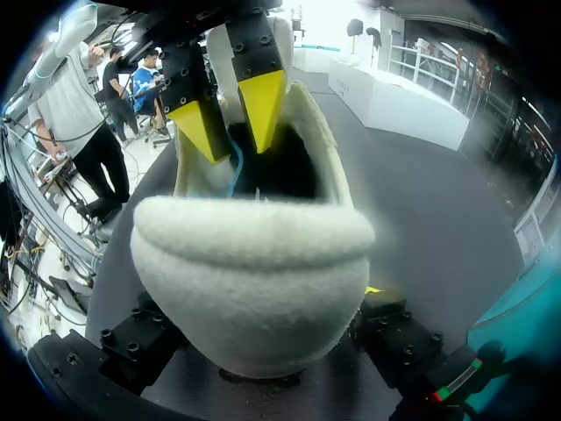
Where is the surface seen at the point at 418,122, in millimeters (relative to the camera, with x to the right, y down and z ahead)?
(288, -179, 255)

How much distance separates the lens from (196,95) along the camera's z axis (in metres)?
0.071

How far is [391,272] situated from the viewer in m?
0.126

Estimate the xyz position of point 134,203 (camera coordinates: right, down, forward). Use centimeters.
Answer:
(-18.3, -1.1, 19.0)

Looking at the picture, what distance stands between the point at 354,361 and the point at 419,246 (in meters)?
0.122

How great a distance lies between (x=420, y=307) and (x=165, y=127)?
8.638ft

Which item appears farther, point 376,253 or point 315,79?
point 315,79

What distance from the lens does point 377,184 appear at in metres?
0.192

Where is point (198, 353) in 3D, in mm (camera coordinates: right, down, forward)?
(-54, 99, 94)

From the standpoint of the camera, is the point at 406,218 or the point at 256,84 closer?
the point at 256,84

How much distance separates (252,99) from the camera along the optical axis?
0.227ft

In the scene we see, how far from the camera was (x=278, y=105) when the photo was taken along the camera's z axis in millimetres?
73

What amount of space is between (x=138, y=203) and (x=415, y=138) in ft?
1.629

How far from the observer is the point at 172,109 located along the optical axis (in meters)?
0.073

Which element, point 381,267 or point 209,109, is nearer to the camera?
point 209,109

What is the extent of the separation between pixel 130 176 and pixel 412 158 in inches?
87.80

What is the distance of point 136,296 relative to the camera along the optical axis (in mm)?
118

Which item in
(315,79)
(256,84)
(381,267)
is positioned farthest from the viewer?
(315,79)

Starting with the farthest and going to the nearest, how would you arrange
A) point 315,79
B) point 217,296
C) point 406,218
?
point 315,79 → point 406,218 → point 217,296

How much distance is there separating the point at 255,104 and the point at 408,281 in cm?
16.9

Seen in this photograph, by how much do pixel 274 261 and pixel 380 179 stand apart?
0.211m

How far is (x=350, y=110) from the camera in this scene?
1.137 ft

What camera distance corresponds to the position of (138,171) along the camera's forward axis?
1.572m
